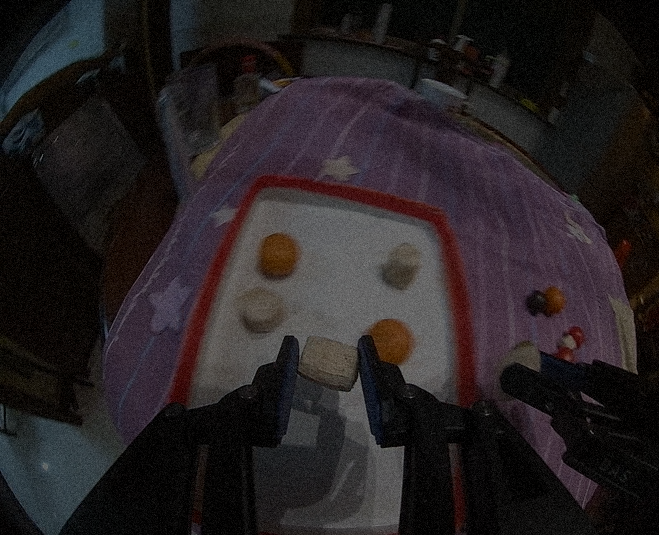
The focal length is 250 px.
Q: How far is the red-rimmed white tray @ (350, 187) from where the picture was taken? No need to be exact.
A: 24 cm
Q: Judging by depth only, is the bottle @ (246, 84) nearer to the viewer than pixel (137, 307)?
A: No
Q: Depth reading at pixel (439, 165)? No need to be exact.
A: 35 cm
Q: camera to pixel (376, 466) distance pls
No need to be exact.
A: 14 cm
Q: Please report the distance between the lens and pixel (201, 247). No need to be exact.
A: 22 cm
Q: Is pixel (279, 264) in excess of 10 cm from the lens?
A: Yes
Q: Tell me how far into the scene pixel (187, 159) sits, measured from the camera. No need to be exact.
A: 24 cm
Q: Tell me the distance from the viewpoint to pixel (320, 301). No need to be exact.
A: 20 cm
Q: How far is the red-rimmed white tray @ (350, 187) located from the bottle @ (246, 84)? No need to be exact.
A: 40 cm
